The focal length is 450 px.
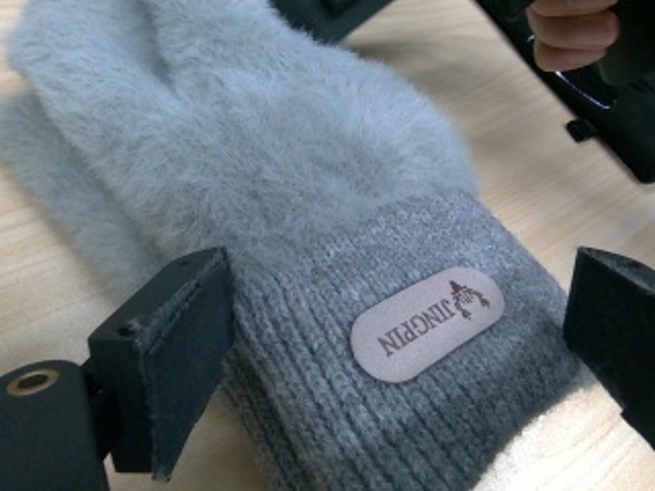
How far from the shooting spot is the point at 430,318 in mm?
87

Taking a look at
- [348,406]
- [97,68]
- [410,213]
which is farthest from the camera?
[97,68]

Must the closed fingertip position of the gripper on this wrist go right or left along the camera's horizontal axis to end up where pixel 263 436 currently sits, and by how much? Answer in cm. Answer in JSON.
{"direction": "left", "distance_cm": 3.1}

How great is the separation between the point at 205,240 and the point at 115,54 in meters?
0.071

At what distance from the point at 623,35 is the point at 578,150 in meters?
0.089

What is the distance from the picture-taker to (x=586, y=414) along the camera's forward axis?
16.2 centimetres

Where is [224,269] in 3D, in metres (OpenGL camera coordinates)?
(-0.020, -0.005, -0.089)

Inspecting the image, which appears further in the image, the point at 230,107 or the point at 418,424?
the point at 230,107

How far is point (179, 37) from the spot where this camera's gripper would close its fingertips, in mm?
90

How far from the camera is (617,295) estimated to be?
0.259 ft

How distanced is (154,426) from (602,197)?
240 mm

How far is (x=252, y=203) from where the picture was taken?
0.103 meters

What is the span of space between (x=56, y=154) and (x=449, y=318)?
13.6cm

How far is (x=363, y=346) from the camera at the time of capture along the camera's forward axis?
3.28 inches

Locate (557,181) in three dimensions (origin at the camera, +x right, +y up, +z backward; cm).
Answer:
(11.9, 3.3, -22.1)

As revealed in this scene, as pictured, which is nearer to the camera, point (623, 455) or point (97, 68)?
point (97, 68)

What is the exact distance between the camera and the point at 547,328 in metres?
0.091

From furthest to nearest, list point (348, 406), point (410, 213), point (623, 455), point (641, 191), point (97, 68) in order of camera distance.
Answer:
1. point (641, 191)
2. point (623, 455)
3. point (97, 68)
4. point (410, 213)
5. point (348, 406)

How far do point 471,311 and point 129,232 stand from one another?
0.329 feet

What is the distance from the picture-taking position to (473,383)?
9.3 cm

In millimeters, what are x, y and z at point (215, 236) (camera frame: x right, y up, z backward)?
(-25, 2, -101)

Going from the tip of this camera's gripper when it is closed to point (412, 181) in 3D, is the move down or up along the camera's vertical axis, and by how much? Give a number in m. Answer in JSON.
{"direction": "up", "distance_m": 0.024}

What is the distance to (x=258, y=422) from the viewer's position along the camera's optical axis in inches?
3.62

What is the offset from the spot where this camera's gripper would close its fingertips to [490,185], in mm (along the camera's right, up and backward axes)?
(60, 36, -94)

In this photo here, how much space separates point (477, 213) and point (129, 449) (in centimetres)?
8.9

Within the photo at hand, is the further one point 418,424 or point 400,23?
point 400,23

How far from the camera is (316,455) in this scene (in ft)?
0.254
